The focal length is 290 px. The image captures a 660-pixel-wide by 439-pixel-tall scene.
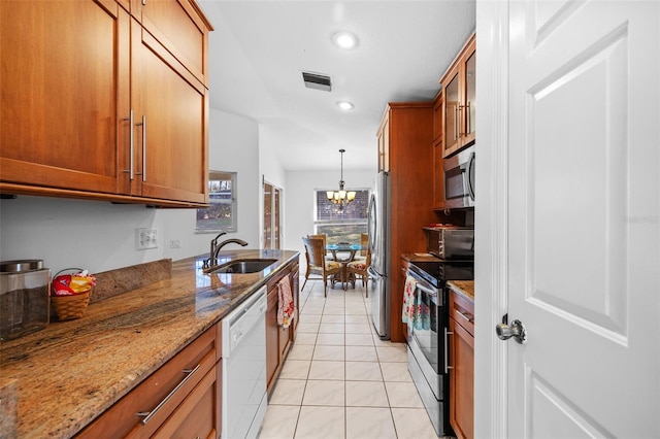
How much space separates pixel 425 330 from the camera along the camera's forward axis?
187cm

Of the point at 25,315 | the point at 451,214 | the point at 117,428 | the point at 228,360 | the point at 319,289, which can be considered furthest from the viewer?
the point at 319,289

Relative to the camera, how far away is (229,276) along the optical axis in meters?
1.71

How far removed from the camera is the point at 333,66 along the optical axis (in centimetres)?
253

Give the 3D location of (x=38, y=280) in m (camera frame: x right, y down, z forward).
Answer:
(-0.91, 0.19, 0.90)

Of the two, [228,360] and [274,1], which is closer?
[228,360]

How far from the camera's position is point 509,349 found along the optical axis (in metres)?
0.94

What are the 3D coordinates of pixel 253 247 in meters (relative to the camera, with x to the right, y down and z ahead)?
(-1.13, 0.42, 4.24)

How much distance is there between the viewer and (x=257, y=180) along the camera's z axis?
4266 mm

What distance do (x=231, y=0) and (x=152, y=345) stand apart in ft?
7.05

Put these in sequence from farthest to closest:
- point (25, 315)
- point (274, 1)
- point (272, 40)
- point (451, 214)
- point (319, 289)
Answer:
1. point (319, 289)
2. point (451, 214)
3. point (272, 40)
4. point (274, 1)
5. point (25, 315)

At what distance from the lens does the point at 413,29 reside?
1958 mm

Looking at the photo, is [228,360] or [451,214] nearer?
[228,360]

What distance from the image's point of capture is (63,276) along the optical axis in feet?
3.34

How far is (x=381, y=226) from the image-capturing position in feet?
9.52

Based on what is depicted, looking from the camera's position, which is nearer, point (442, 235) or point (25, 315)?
point (25, 315)

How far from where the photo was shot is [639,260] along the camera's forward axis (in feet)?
1.81

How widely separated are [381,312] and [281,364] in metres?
1.14

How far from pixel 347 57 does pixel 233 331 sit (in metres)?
2.21

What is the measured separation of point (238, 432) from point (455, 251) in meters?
1.93

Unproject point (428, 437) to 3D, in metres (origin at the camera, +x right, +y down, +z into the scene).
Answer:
(0.56, 1.24, 1.64)

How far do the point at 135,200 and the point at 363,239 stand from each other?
5123mm

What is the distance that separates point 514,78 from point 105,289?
1.78 meters
